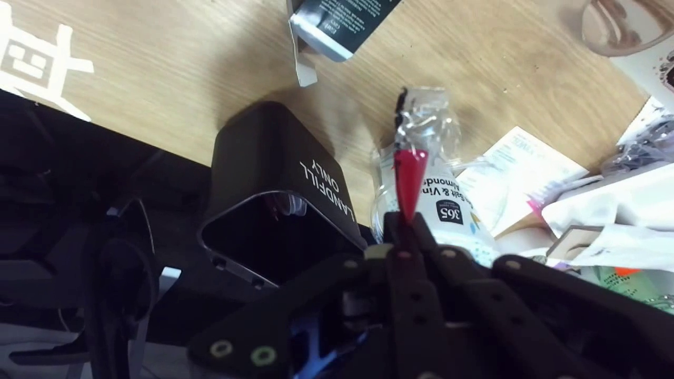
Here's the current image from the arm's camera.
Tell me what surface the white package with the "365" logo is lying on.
The package is lying on a light wooden surface.

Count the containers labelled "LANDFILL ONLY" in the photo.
There is one container labelled "LANDFILL ONLY".

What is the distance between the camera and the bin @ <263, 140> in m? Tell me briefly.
The bin @ <263, 140> sits 0.394 m from the camera.

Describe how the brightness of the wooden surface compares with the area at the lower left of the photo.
The wooden surface is brightly lit, while the lower-left area is mostly dark.

